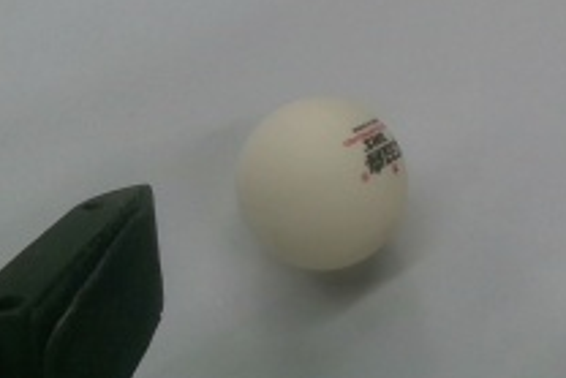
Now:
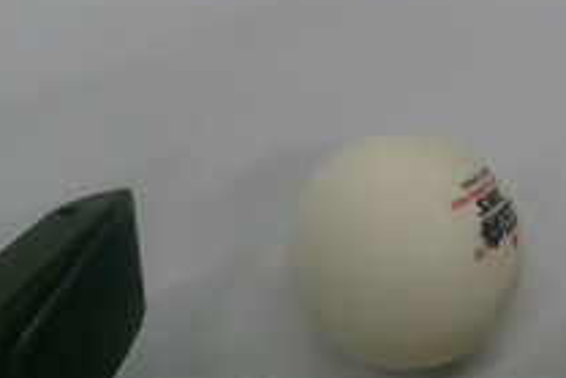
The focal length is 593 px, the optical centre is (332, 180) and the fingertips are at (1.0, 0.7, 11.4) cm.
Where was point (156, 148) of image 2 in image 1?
[137, 130]
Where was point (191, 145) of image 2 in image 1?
[165, 125]
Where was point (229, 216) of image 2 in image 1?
[196, 175]
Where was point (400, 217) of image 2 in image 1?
[310, 155]
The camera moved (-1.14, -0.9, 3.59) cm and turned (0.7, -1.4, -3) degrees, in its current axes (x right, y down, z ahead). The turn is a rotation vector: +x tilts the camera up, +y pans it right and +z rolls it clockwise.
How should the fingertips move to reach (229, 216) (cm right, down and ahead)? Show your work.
Match in image 1: (196, 175)
Lens distortion: small
Without the rotation = (196, 175) rotated by (-0.7, 1.4, 3) degrees = (211, 176)
Parallax in y = 176 - 216 = -40 px
Pixels from centre = 176 - 180 = -4 px
Depth = (focal length * move down - pixels from centre * move ahead) / parallax = (593 * (-0.9) - (-4) * 3.59) / (-40) = (-533.7 - (-14.36)) / (-40) = -519.34 / (-40) = 13.0 cm
Right of the camera = (x - centre x) * depth / focal length = (229 - 332) * 13.0 / 593 = -2.3 cm
Down from the camera = (y - centre y) * depth / focal length = (216 - 180) * 13.0 / 593 = 0.8 cm
Offset = (right, down, depth) - fingertips = (-2.3, 0.8, 13.0) - (1.0, 0.7, 11.4) = (-3.3, 0.1, 1.6) cm
If I closed now, would that point be between the fingertips? no
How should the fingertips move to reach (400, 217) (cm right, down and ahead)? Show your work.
Match in image 1: (310, 155)
Lens distortion: small
Without the rotation = (310, 155) rotated by (-0.7, 1.4, 3) degrees = (326, 162)
Parallax in x = 326 - 400 = -74 px
Pixels from centre = 326 - 332 = -6 px
Depth = (focal length * move right - pixels from centre * move ahead) / parallax = (593 * (-1.14) - (-6) * 3.59) / (-74) = (-676.02 - (-21.54)) / (-74) = -654.48 / (-74) = 8.8 cm
Right of the camera = (x - centre x) * depth / focal length = (400 - 332) * 8.8 / 593 = 1.0 cm
Down from the camera = (y - centre y) * depth / focal length = (217 - 180) * 8.8 / 593 = 0.5 cm
Offset = (right, down, depth) - fingertips = (1.0, 0.5, 8.8) - (1.0, 0.7, 11.4) = (0.0, -0.2, -2.6) cm
If I closed now, would that point be between the fingertips? yes
